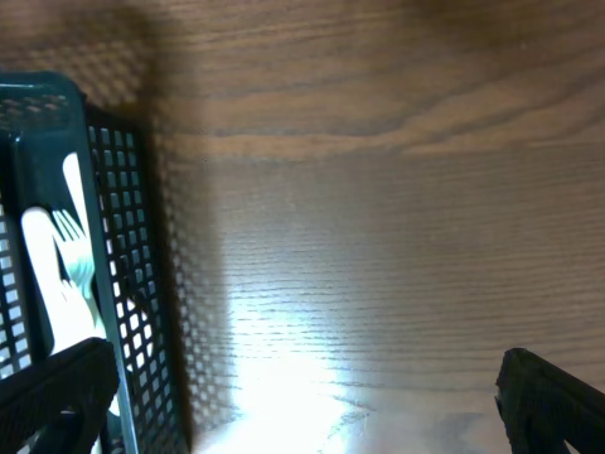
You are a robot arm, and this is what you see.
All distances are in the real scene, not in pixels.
line length the spot at (571, 261) to the spot at (208, 56): 27.2 cm
estimated 3D distance, the spot at (13, 86) to the spot at (466, 101): 25.1 cm
straight-line distance the spot at (300, 341) to the spot at (9, 293): 20.9 cm
the spot at (9, 293) depth: 28.8 cm
the spot at (208, 56) range from camera: 27.1 cm
the spot at (13, 86) depth estimate: 19.8 cm
camera range to the spot at (571, 261): 26.0 cm
